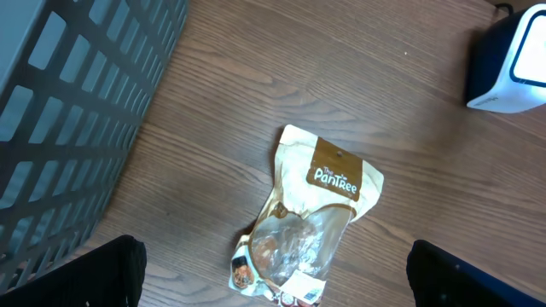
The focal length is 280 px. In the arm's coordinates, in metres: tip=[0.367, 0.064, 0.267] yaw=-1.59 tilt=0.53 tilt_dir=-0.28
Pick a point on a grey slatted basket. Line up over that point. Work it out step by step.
Grey slatted basket: at (86, 52)
Going straight down, the gripper lands at: (242, 190)
Offset right in the picture ~ -0.101 m
Offset up in the picture ~ 0.096 m
Picture right, in the arm's axes = (cos(yaw), sin(yaw)) = (cos(-1.59), sin(-1.59)) = (-0.019, -1.000)
Picture up, in the arm's axes = (-sin(yaw), cos(yaw)) = (1.000, -0.019)
Move = offset right * picture right + offset up * picture up = -0.101 * (-0.019, -1.000) + 0.096 * (1.000, -0.019) = (0.098, 0.099) m
Goal = tip + move = (0.367, 0.064) + (0.098, 0.099) = (0.465, 0.163) m
Length of the move = sqrt(0.098**2 + 0.099**2) = 0.139 m
Lined up to begin with (within 0.02 m)? 0.139 >= 0.02, so no
